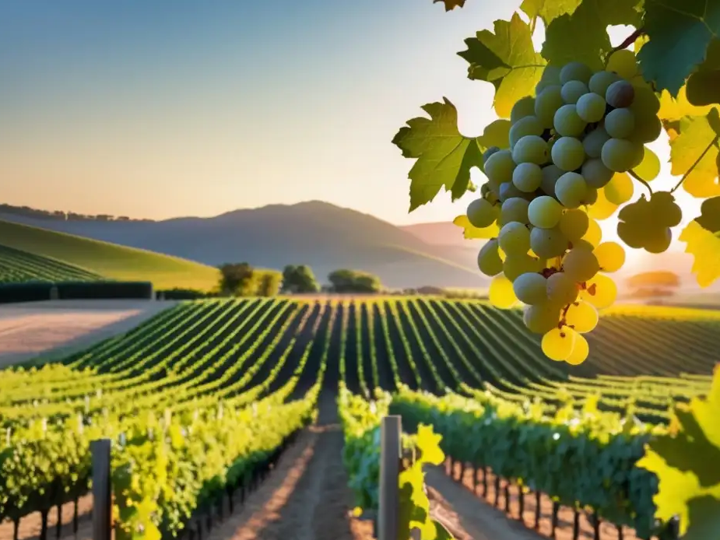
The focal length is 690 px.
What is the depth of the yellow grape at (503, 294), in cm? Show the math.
Endpoints: (503, 274), (503, 309)
Real span ≈ 2.7 cm
Apparent span = 309 - 274 = 35 px
Depth = focal length * real span / apparent span = 690 * 2.7 / 35 = 53.2 cm
